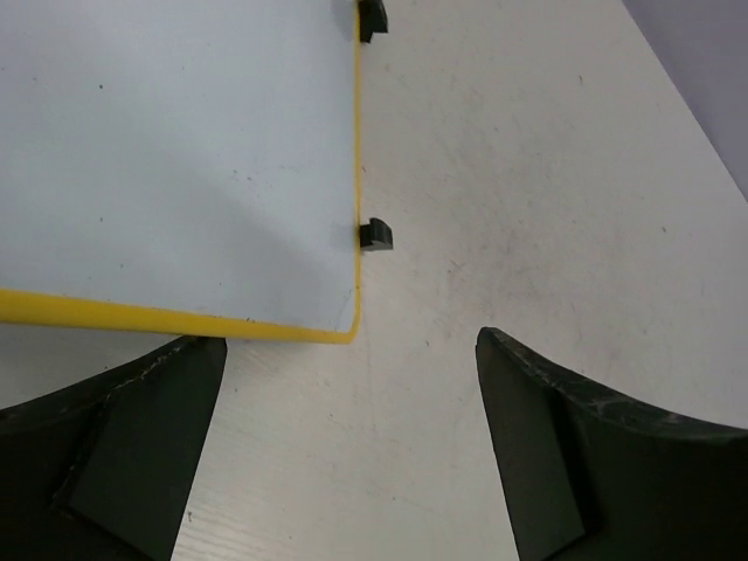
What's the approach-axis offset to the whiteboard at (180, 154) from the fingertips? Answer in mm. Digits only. 26
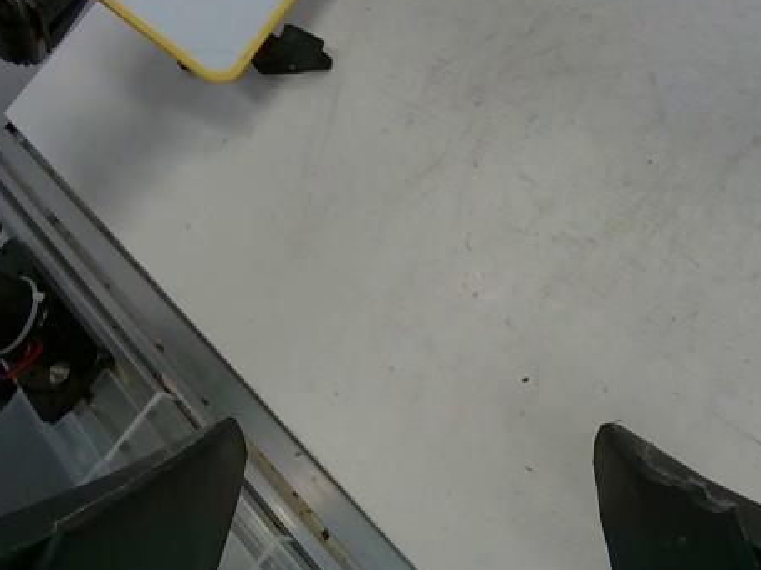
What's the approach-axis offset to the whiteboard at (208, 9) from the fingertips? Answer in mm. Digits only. 405
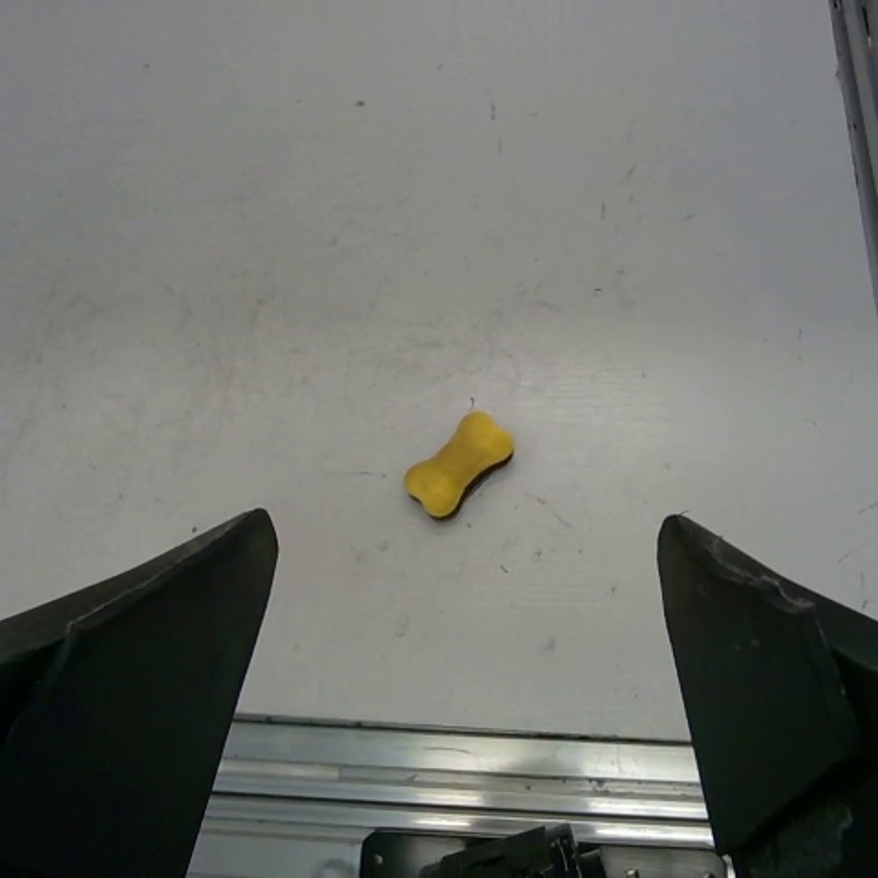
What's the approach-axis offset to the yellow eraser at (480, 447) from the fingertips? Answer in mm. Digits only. 213
